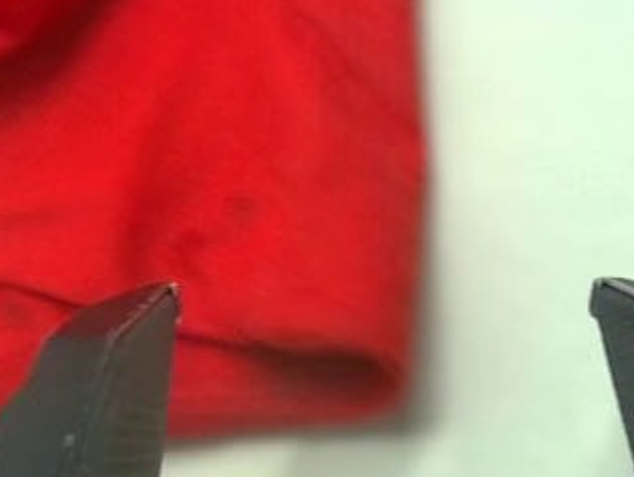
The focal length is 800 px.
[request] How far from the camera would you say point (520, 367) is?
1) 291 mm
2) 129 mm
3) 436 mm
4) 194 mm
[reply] 2
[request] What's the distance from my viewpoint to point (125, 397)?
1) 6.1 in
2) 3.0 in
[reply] 2
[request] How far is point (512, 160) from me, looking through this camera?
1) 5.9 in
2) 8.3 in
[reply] 1
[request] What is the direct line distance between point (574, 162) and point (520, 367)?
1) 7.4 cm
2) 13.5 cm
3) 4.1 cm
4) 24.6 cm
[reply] 3
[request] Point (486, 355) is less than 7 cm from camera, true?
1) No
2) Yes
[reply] 1
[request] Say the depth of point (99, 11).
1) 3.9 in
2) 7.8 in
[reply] 2
